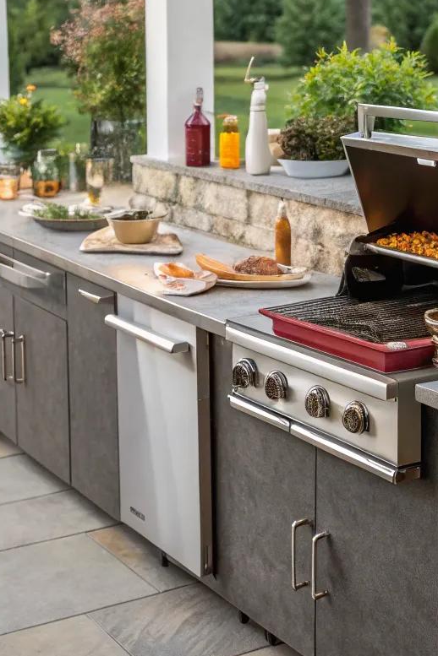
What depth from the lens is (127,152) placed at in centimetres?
569

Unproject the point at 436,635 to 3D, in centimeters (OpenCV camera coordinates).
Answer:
(48, 67, 280)

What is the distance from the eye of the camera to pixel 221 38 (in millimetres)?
14568

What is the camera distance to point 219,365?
3.49 metres

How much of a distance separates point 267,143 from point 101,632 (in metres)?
1.78

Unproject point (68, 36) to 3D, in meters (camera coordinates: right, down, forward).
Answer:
(-0.80, -1.53, 6.61)

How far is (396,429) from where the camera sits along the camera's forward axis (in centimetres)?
273

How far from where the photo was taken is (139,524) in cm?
402

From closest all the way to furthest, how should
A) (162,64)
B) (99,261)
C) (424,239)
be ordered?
(424,239) < (99,261) < (162,64)

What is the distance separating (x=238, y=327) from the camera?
10.7 ft

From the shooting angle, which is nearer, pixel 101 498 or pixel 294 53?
pixel 101 498

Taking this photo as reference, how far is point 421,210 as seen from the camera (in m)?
3.34

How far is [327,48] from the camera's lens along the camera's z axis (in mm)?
13891

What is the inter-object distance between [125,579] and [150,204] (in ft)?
5.45

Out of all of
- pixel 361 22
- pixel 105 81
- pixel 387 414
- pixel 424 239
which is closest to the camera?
pixel 387 414

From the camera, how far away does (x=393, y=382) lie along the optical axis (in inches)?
107

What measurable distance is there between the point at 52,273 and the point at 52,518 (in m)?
0.84

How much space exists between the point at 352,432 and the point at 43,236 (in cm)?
201

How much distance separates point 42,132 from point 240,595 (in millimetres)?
2765

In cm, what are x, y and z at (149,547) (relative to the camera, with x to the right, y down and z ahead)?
(-23, 71, 419)

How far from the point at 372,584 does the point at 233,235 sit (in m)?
1.84

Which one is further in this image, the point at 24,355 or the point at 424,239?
the point at 24,355

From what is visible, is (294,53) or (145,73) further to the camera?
(294,53)
